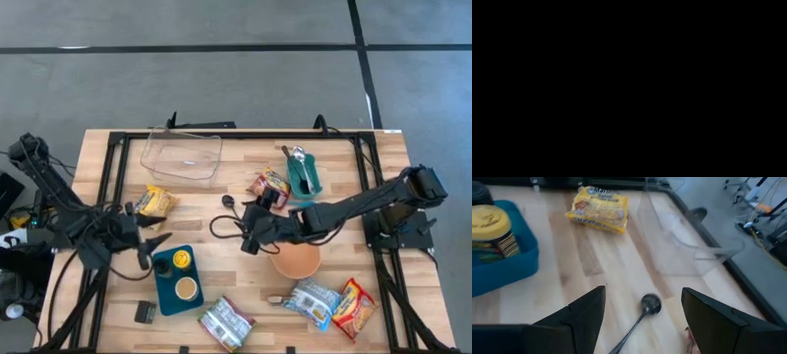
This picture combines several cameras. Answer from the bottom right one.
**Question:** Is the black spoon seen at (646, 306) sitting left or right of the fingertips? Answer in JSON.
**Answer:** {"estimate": "right"}

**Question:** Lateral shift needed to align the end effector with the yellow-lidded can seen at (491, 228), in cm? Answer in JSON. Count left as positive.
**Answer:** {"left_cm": 16.8}

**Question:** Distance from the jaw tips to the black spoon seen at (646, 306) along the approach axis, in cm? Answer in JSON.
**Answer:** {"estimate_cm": 14.8}

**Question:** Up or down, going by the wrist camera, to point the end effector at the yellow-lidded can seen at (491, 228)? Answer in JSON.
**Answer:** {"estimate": "up"}

